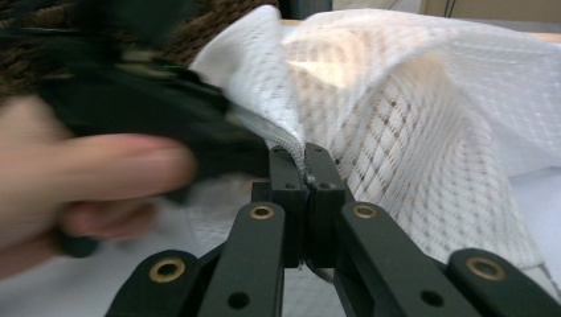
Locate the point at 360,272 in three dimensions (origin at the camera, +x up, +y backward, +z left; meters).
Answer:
(-0.025, -0.062, -0.018)

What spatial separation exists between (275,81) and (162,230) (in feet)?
0.454

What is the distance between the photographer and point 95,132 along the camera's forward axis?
4.10 inches

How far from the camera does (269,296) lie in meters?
0.049

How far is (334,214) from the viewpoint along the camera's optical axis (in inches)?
3.14

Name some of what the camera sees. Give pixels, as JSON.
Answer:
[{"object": "mesh bag", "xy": [425, 132]}]

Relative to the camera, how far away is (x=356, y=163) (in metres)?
0.132

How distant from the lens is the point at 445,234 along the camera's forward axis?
13.7 cm

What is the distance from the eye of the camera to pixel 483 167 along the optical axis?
0.511ft

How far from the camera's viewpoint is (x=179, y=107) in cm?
10.3

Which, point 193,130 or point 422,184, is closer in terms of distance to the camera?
point 193,130

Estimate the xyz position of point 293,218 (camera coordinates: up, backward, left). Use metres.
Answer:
(-0.017, -0.081, -0.004)

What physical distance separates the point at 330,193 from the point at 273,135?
0.118 ft

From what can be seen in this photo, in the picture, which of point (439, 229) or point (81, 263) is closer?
point (439, 229)

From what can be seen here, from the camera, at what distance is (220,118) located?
11.1 centimetres

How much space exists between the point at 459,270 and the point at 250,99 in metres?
0.090

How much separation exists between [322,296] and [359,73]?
0.114 metres

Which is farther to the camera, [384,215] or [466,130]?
[466,130]
